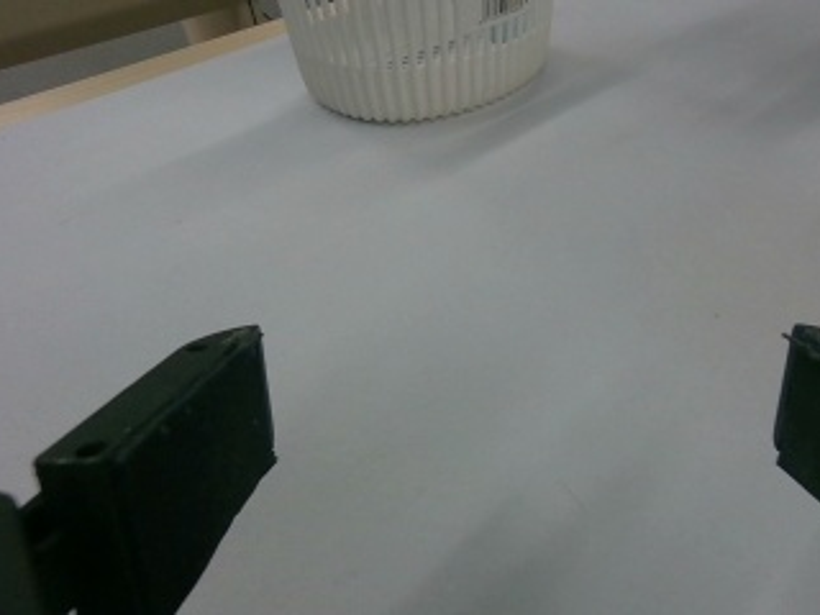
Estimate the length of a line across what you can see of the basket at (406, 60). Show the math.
Real size ≈ 13.1 cm
Opposite edges: (298, 61), (541, 61)
Apparent size = 541 - 298 = 243 px
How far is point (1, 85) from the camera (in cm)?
143.7
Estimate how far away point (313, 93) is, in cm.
31.3
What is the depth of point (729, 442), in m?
0.164
